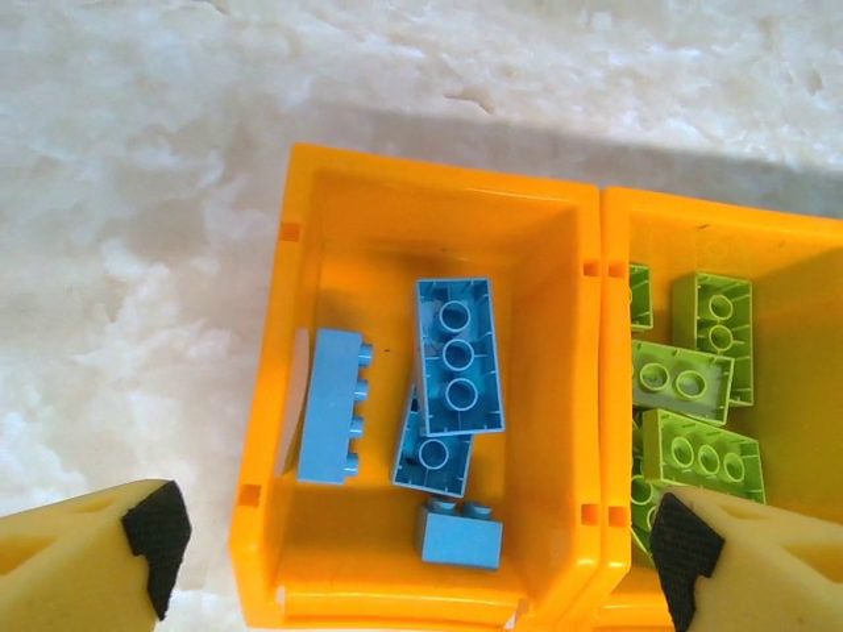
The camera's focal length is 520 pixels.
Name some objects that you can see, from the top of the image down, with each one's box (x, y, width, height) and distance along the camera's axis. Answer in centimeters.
- orange plastic bin: [231, 146, 378, 485], 24.3 cm
- orange plastic bin: [597, 190, 246, 441], 24.0 cm
- green toy brick: [630, 263, 23, 69], 25.6 cm
- green toy brick: [672, 273, 81, 134], 25.7 cm
- blue toy brick: [416, 278, 88, 159], 21.6 cm
- blue toy brick: [298, 328, 75, 157], 21.8 cm
- green toy brick: [632, 340, 102, 85], 24.3 cm
- blue toy brick: [393, 387, 80, 111], 22.4 cm
- green toy brick: [643, 409, 122, 94], 23.3 cm
- blue toy brick: [415, 498, 88, 72], 21.1 cm

